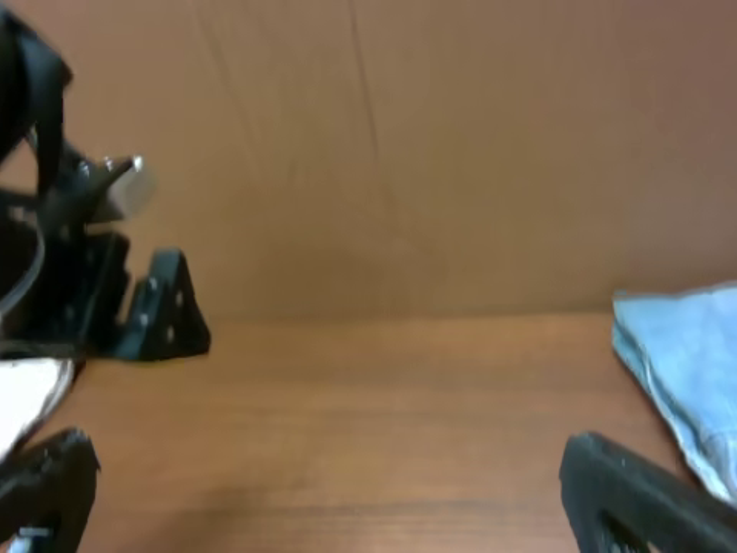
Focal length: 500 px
What distance separates the spot at pixel (679, 211) from the spot at pixel (40, 469)? Measure in millimetres. Answer in a sentence.
That's roughly 592 mm.
What distance separates the spot at pixel (89, 72) from the spot at pixel (266, 304)? Measure in millimetres. Answer in a sentence.
That's roughly 364 mm.
What distance separates the spot at pixel (731, 486) from the spot at pixel (72, 475)? Measure in millimetres. Answer in a sentence.
That's roughly 441 mm.
Let me know the depth of the spot at pixel (410, 128). Measure in millimetres. Answer in a sentence.
The spot at pixel (410, 128) sits about 511 mm away.
Give me the range from the camera to the spot at pixel (72, 475). Measure in millimetres. Answer in a sentence.
The spot at pixel (72, 475) sits about 84 mm away.
Of the spot at pixel (679, 211) and the spot at pixel (731, 486), which is a longer way from the camera? Answer in a sentence.
The spot at pixel (679, 211) is farther.
what depth is the spot at pixel (89, 72) at
Measure in millimetres. Tell me briefly.
Approximately 522 mm.
